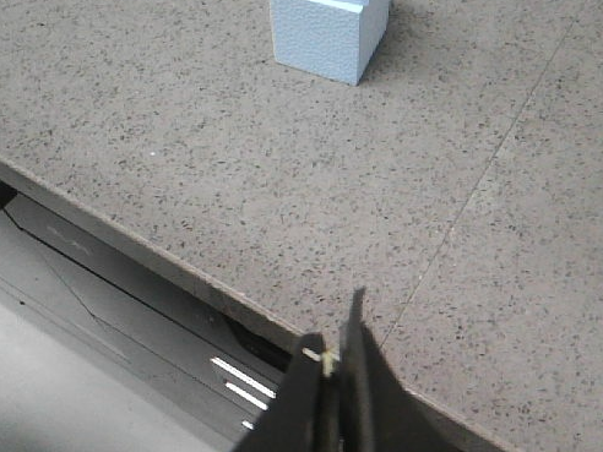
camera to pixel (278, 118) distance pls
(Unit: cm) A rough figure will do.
Roughly 38 cm.
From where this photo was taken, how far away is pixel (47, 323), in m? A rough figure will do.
1.26 m, roughly.
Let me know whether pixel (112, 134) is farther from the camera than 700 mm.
no
